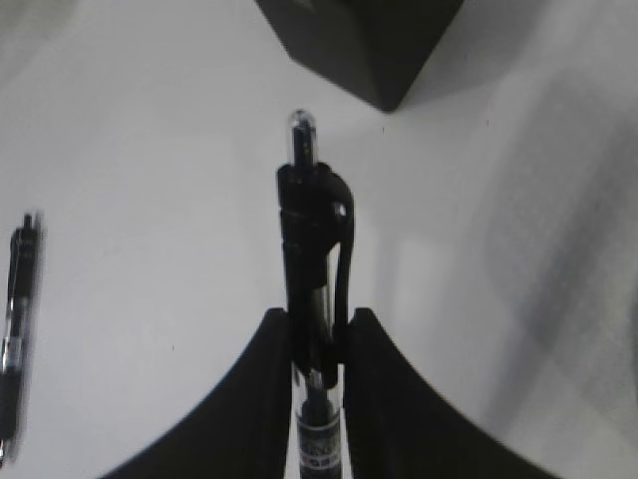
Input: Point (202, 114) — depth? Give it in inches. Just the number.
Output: 11.7
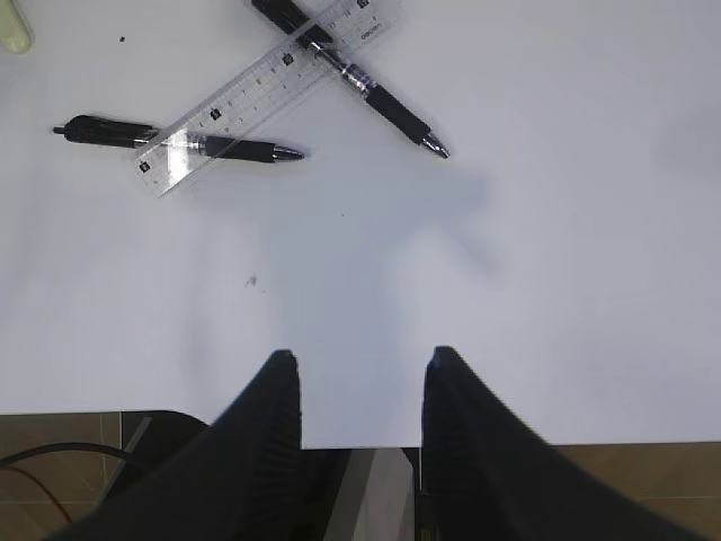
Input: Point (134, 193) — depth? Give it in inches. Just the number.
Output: 12.7
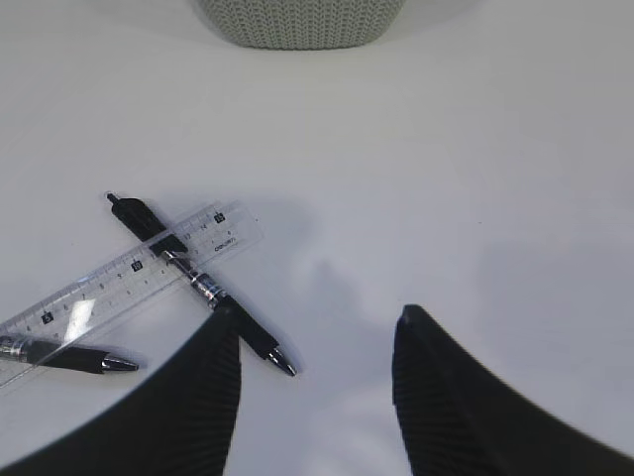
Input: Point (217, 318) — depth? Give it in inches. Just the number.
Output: 4.2
